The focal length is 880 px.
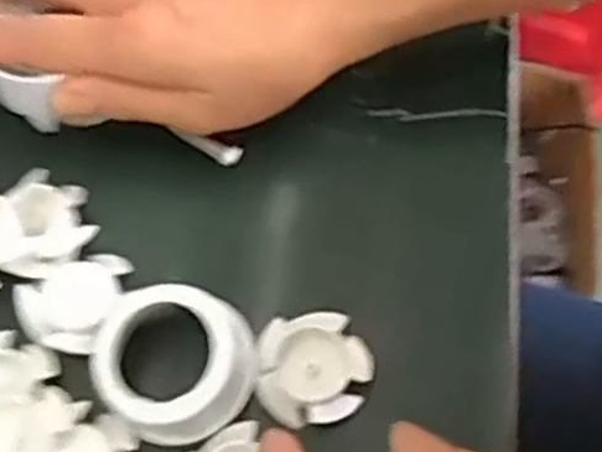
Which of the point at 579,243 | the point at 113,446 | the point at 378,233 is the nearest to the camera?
the point at 113,446

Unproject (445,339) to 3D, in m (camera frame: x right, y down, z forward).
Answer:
(0.074, 0.059, 0.456)

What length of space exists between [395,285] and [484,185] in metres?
0.07

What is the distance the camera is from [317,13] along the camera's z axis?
0.33 m

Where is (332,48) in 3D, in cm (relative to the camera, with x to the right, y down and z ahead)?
(1.2, -6.7, 33.2)

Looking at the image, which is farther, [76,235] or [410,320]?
[410,320]

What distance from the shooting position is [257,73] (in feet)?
1.08

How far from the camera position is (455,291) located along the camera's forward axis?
45.8 cm

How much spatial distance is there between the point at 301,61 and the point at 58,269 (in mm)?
121

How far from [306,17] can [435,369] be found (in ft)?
0.68

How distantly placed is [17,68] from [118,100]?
0.134 ft

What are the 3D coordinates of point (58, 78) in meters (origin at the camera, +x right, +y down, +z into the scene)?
(-0.091, -0.056, 0.335)

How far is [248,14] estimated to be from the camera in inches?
12.89

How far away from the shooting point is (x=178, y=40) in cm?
32.4

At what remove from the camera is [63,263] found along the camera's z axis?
1.109 feet

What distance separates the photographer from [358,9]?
1.078 ft

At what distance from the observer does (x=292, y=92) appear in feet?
1.11

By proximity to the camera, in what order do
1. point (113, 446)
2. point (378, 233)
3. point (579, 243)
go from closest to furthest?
1. point (113, 446)
2. point (378, 233)
3. point (579, 243)

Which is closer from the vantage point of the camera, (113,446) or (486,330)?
(113,446)

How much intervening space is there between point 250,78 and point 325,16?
0.04 meters

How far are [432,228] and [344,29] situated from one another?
0.16 meters

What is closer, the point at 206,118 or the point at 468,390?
the point at 206,118

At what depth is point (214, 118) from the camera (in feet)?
1.13
